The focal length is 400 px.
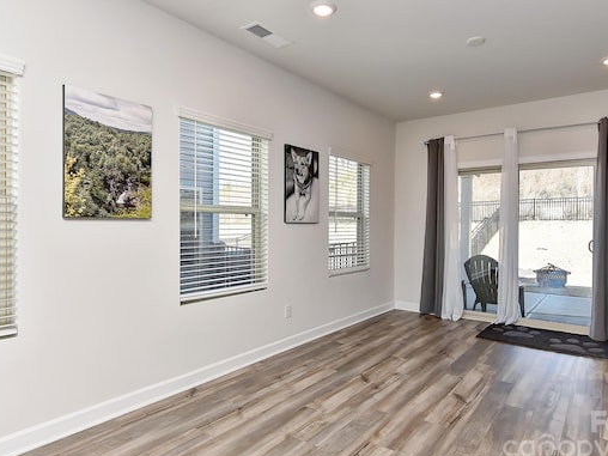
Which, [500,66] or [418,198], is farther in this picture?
[418,198]

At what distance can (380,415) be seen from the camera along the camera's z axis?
259 cm

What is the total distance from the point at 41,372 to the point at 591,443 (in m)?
3.19

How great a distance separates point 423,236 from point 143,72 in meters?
4.13

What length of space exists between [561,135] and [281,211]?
3477mm

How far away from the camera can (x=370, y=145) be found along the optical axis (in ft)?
17.3

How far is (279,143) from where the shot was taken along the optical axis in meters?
3.91

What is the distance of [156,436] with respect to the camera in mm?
2420

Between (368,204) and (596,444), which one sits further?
(368,204)

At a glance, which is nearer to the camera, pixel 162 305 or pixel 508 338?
pixel 162 305

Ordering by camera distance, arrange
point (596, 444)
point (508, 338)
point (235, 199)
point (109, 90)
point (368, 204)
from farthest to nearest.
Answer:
point (368, 204)
point (508, 338)
point (235, 199)
point (109, 90)
point (596, 444)

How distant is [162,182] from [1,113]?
0.96m

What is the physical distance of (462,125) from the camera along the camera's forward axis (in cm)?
526

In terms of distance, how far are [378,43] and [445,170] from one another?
98.5 inches

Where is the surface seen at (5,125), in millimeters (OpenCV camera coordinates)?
(-1619, -560, 2289)

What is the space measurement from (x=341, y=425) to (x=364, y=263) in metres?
2.94

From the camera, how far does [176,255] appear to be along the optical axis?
3054 mm

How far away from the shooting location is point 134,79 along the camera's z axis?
9.16ft

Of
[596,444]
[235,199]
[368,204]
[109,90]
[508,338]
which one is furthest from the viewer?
[368,204]

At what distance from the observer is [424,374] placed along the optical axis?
3.30 metres

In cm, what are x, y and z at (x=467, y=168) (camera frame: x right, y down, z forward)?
(222, -81, 525)

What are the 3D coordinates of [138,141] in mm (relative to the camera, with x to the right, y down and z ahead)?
(-1125, -588, 2806)

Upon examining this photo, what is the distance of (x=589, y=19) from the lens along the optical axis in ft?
9.12
